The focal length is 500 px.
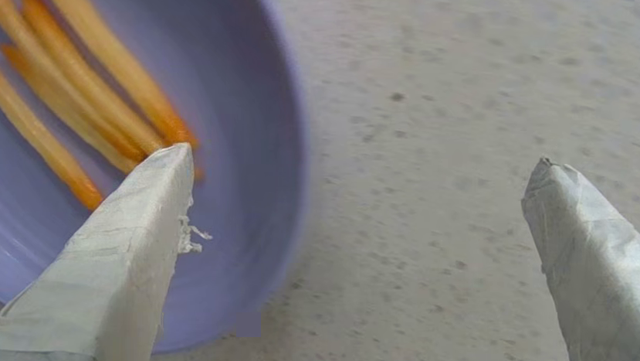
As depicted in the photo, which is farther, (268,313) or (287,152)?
(268,313)

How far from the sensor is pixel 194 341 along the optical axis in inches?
7.99

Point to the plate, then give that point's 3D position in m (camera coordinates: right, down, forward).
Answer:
[248, 148], at (-0.028, -0.012, 0.190)

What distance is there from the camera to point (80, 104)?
0.637 feet

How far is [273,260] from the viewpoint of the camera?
0.184m

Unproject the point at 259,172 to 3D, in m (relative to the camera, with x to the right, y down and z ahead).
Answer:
(-0.023, -0.003, 0.189)

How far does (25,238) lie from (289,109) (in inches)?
6.08

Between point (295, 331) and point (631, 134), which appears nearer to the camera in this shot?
point (631, 134)

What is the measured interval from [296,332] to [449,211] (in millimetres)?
92

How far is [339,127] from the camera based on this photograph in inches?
7.19

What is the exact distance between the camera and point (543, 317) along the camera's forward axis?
187 mm

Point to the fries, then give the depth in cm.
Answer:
[77, 77], 19.0 cm

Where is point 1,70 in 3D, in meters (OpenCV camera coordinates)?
(-0.133, -0.046, 0.206)

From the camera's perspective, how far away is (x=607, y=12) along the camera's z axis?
146mm

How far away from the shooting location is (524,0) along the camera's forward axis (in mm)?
151

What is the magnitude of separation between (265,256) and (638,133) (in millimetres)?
131

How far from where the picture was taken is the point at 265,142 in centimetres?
18.3

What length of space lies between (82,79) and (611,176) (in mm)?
192
